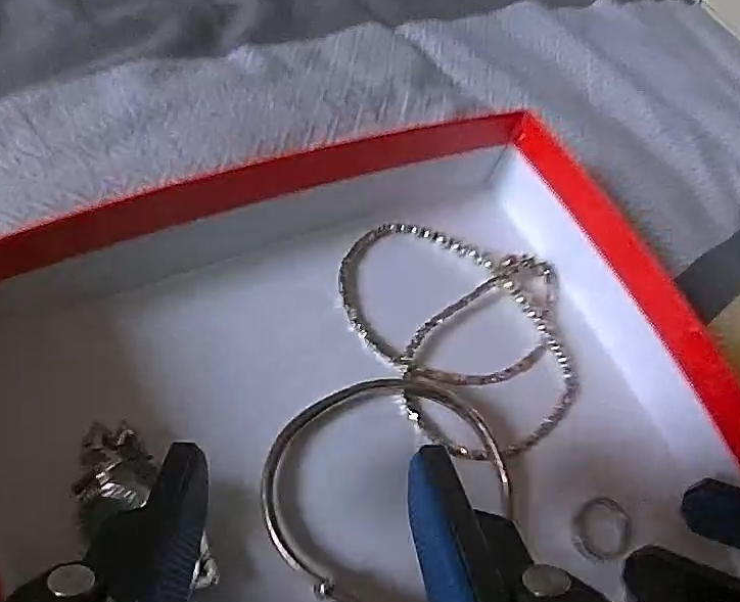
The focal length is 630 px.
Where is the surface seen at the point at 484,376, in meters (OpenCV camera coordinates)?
(0.036, 0.024, 0.194)

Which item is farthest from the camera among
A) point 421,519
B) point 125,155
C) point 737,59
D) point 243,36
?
point 737,59

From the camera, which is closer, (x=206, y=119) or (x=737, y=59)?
(x=206, y=119)

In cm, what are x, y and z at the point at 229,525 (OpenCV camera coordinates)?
(-3.5, 5.7, 14.9)

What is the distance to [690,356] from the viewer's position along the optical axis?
186mm

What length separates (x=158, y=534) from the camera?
0.288ft

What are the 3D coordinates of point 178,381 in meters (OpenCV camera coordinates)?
(-0.052, 0.022, 0.166)

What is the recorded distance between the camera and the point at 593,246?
208 millimetres

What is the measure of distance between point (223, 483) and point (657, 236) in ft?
0.67

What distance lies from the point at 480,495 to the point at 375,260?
0.270 ft

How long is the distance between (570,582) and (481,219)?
165mm

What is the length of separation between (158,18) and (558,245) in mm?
198

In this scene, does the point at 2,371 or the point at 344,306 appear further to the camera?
the point at 344,306

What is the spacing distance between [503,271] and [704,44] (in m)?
0.34

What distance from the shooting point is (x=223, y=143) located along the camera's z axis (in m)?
0.21

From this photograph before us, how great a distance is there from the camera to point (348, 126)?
9.36 inches

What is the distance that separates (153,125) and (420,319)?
0.384ft

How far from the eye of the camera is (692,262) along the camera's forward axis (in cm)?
24.7

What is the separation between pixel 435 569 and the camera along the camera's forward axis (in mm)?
94

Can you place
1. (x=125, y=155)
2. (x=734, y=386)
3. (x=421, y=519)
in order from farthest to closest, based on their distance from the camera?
1. (x=125, y=155)
2. (x=734, y=386)
3. (x=421, y=519)

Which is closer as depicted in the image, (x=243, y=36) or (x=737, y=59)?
(x=243, y=36)

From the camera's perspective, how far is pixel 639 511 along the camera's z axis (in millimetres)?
183

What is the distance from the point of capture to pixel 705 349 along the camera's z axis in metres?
0.18
